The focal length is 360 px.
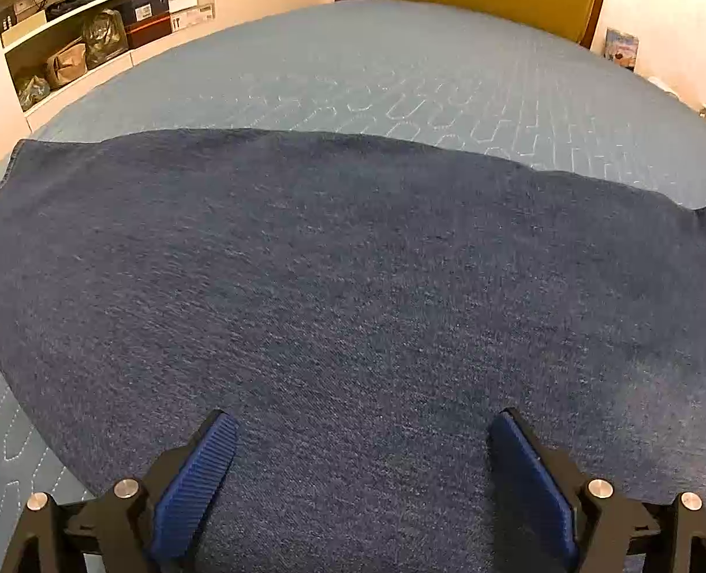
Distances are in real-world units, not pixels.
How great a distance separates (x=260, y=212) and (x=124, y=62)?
156.6 centimetres

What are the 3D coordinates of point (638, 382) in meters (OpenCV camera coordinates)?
(0.126, 0.039, 0.116)

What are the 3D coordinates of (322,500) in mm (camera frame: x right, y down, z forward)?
(-10, 64, 93)

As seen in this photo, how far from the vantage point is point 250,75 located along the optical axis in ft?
1.157

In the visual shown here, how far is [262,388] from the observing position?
119mm

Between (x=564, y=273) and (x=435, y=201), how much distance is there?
0.077m

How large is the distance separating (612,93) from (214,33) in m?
0.837

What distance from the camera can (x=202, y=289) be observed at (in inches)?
5.89

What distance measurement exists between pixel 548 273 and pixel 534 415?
0.070 metres

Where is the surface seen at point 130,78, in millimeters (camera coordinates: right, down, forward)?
(-377, -363, 442)

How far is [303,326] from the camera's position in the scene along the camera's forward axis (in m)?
0.137

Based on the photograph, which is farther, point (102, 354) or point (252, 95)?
point (252, 95)

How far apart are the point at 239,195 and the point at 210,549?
0.567 feet

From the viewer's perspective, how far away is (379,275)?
15.4cm

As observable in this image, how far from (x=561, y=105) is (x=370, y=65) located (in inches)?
9.27

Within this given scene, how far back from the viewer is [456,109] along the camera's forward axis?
0.287 metres

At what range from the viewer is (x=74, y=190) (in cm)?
21.5

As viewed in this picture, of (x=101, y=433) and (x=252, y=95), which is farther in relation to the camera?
(x=252, y=95)

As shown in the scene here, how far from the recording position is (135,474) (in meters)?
0.097

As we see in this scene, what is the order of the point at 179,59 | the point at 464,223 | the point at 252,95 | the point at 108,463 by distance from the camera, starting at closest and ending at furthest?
1. the point at 108,463
2. the point at 464,223
3. the point at 252,95
4. the point at 179,59

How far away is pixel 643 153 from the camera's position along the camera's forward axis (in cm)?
29.6

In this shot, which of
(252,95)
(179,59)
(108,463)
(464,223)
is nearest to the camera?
(108,463)
